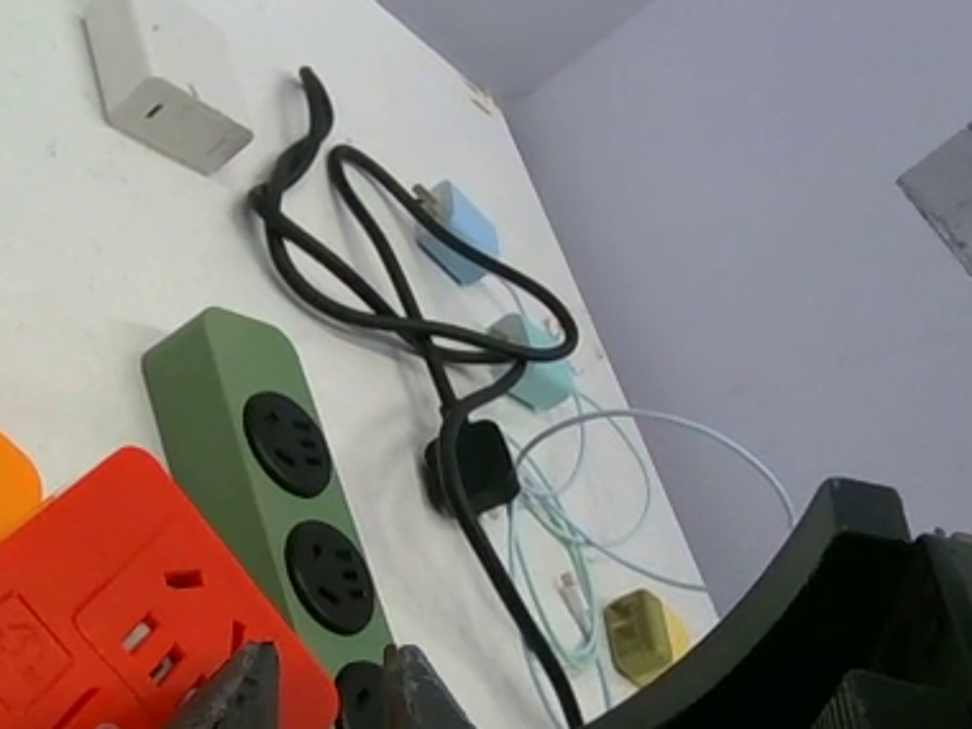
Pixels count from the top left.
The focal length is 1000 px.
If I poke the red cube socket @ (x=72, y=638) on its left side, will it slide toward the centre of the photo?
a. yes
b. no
a.
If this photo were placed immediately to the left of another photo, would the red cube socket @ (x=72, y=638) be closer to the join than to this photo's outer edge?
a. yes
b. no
b.
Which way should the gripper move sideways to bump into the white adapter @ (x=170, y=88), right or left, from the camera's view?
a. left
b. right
a.
